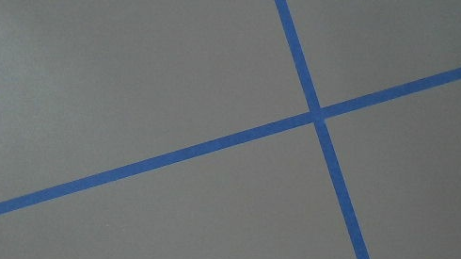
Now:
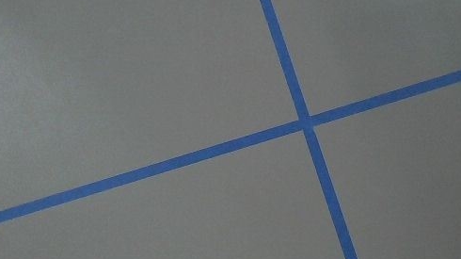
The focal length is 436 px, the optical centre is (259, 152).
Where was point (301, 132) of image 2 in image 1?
[312, 124]
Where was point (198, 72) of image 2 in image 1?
[206, 62]
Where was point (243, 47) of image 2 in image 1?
[252, 36]
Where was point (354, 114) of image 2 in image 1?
[366, 106]
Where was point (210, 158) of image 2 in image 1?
[217, 150]
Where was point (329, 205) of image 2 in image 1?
[340, 200]
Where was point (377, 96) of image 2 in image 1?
[391, 88]
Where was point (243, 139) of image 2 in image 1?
[251, 131]
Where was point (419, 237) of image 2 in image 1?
[432, 234]
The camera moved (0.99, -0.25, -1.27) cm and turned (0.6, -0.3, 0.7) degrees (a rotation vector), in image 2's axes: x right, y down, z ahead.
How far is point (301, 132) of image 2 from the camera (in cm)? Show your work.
Match in image 1: (312, 124)
Lens distortion: small
Without the rotation = (312, 124) rotated by (-0.6, 0.3, -0.7) degrees = (314, 128)
Parallax in x = 314 − 301 = 13 px
Pixels from centre = 314 − 259 = 55 px
Depth = (focal length × move right − pixels from centre × move ahead) / parallax = (436 × 0.99 − 55 × (-1.27)) / 13 = (431.64 − (-69.85)) / 13 = 501.49 / 13 = 38.6 cm
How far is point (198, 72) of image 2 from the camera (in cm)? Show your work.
Match in image 1: (206, 62)
Lens distortion: small
Without the rotation = (206, 62) rotated by (-0.6, 0.3, -0.7) degrees = (207, 67)
Parallax in x = 207 − 198 = 9 px, too small to triangulate
Estimated depth ≈ 40.2 cm
